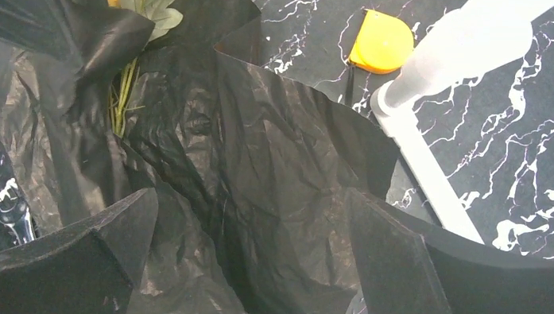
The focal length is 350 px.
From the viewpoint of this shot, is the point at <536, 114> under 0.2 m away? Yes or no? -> no
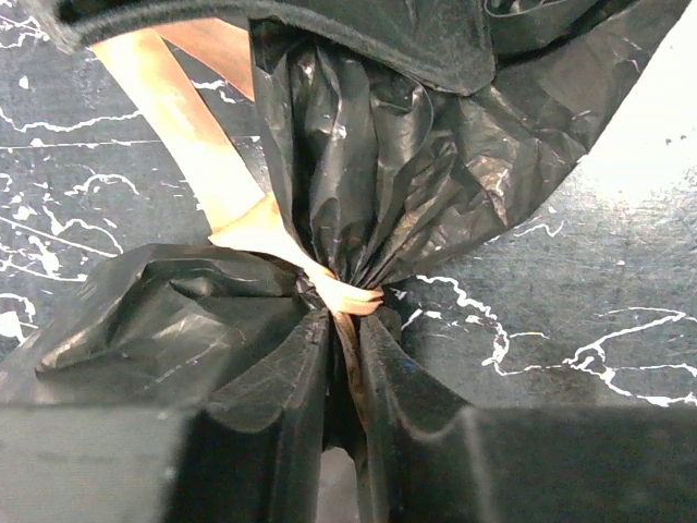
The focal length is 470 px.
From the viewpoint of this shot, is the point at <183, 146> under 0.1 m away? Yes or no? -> no
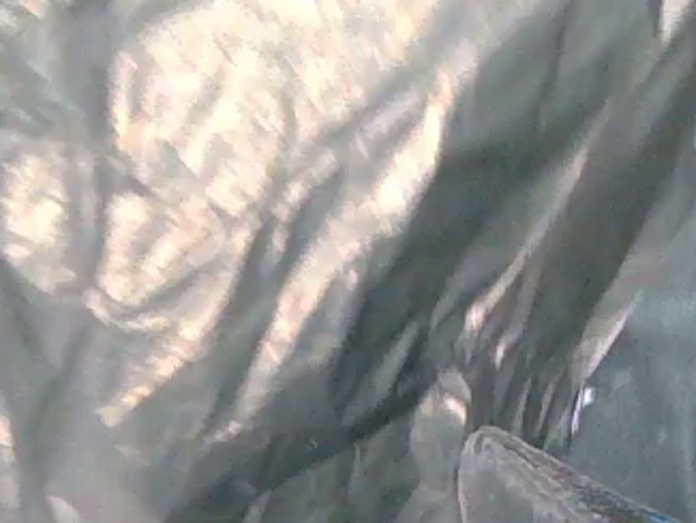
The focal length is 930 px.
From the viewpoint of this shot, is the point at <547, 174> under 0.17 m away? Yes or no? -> no
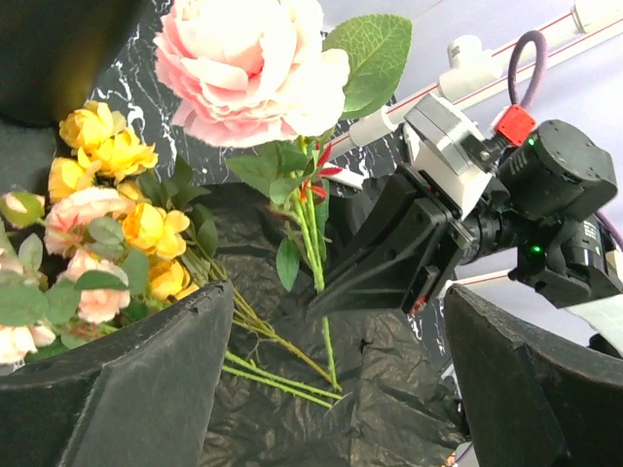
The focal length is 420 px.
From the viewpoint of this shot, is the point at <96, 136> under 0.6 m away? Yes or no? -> yes
